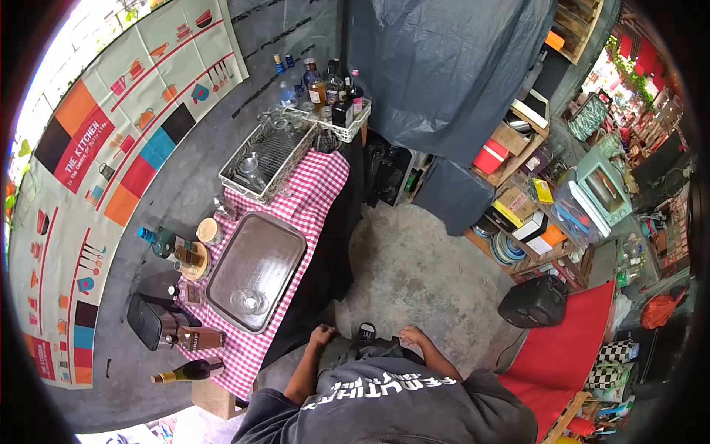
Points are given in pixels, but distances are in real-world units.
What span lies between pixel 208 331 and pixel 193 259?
0.268m

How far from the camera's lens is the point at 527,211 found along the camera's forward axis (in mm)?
970

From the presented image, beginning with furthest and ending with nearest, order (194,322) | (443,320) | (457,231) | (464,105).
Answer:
(457,231) > (443,320) > (464,105) > (194,322)

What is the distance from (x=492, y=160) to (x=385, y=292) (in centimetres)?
100.0

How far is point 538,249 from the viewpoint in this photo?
1072 millimetres

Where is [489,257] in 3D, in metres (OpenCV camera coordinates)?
(0.997, 0.256, 1.484)

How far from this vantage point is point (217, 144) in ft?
2.363

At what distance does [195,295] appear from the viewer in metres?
0.669

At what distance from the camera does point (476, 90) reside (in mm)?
677

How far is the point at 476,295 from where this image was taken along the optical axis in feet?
4.442

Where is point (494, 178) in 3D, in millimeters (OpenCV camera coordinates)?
(744, -241, 1045)

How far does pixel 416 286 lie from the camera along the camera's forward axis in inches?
55.91

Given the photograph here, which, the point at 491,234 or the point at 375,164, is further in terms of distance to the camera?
the point at 491,234

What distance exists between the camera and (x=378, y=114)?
1.076 m

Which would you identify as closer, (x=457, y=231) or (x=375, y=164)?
(x=375, y=164)

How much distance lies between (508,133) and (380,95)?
635mm

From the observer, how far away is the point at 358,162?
1115 mm

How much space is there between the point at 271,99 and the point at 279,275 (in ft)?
2.479

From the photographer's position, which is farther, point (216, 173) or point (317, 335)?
point (216, 173)

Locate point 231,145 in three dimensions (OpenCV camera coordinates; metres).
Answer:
(-0.509, -0.320, 0.796)

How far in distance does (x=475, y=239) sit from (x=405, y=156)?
85.5 cm

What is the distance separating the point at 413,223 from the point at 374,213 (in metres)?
0.285

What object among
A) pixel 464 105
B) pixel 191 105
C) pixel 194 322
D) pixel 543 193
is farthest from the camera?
pixel 543 193
